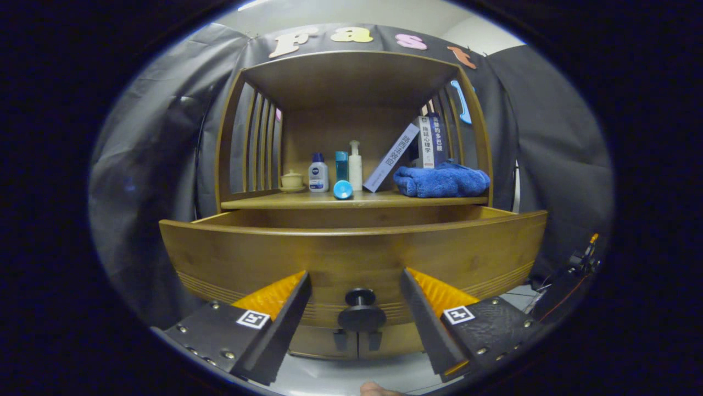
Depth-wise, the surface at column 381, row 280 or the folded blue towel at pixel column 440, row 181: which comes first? surface at column 381, row 280
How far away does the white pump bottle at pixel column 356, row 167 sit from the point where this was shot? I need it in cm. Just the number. 56.8
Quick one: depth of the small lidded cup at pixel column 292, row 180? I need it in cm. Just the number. 54.5
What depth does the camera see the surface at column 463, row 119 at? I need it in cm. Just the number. 63.9
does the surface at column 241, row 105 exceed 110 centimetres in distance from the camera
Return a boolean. False
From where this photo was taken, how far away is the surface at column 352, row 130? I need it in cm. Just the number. 60.6
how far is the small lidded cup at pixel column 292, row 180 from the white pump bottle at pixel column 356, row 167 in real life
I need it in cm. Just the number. 21.0
